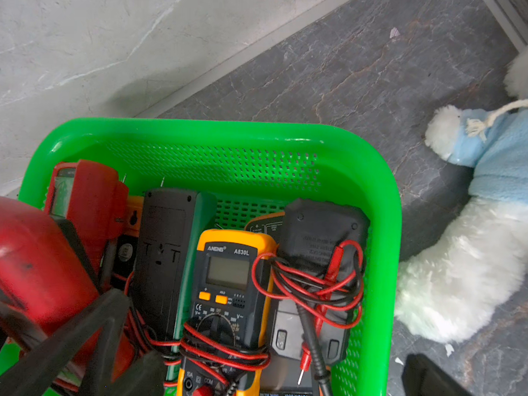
The estimated depth of the yellow multimeter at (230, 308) from the camera is 198 millimeters.
Relative to the jaws, the side-to-side position of the green basket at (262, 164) is 27 millimeters to the left.
Measured sideways from the fingers, the position of the red-cased meter at (88, 192) is 195 millimeters to the left.
